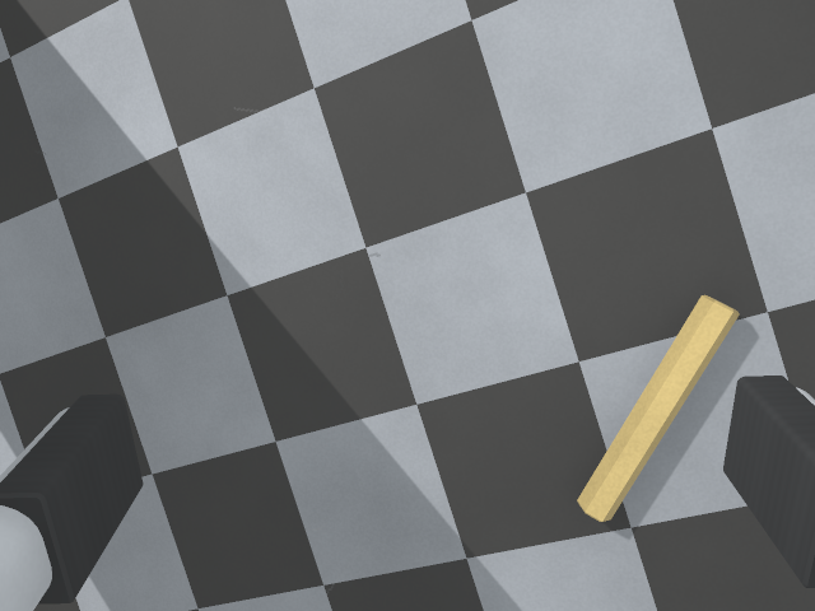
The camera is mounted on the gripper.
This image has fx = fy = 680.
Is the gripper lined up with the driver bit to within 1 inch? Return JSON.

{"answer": false}

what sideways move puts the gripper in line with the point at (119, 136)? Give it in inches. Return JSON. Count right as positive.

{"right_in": -3.4}

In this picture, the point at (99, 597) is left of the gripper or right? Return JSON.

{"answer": "left"}

